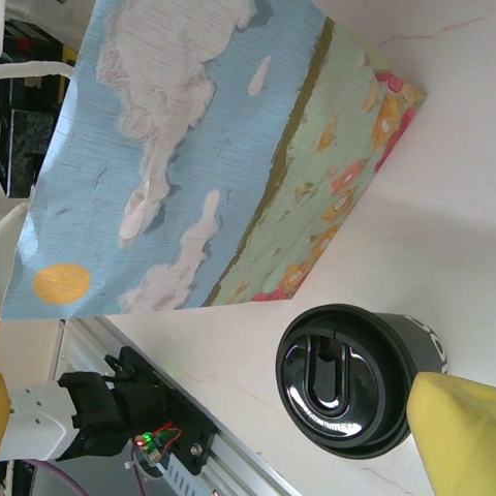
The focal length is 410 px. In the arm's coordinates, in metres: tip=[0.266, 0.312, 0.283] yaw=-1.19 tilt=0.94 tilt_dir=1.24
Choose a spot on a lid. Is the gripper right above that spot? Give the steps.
Lid: pixel (339, 367)
Spot straight below the gripper: (484, 322)
Error right in the image ≈ -0.045 m
Error up in the image ≈ -0.021 m
Image right, in the arm's axes = (cos(yaw), sin(yaw)) = (cos(-1.19), sin(-1.19)) = (0.372, -0.928)
Image up, in the arm's axes = (-sin(yaw), cos(yaw)) = (0.928, 0.372)
Move = error right · image right + error up · image up = -0.045 · (0.372, -0.928) + (-0.021) · (0.928, 0.372) = (-0.036, 0.034) m
New position = tip + move = (0.266, 0.312) + (-0.036, 0.034) = (0.230, 0.346) m
Length of the move = √((-0.036)² + 0.034²) = 0.050 m
Lined up (within 0.02 m)? 0.050 ≥ 0.02, so no
